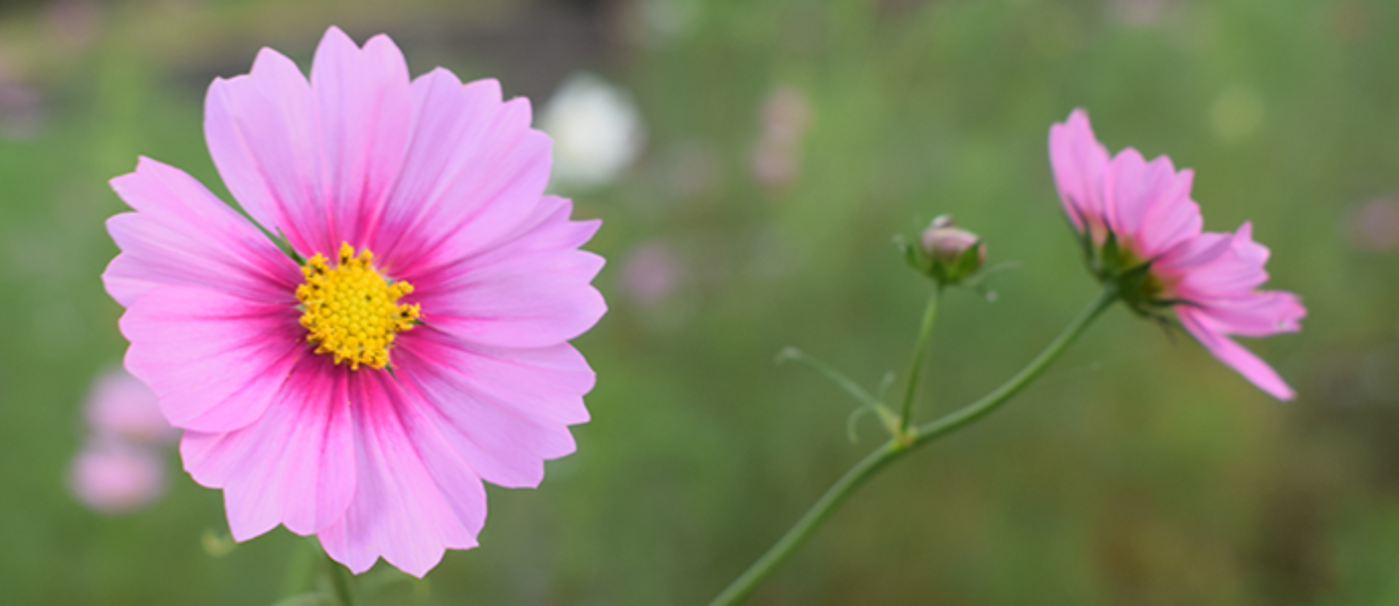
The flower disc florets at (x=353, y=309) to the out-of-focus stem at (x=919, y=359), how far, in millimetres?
around 78mm
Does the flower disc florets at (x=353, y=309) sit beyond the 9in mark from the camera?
nope
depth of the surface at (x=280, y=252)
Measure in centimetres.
around 16.3cm
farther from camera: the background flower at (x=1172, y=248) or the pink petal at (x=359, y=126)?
the background flower
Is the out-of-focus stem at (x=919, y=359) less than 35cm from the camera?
yep
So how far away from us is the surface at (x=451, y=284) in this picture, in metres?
around 0.168m
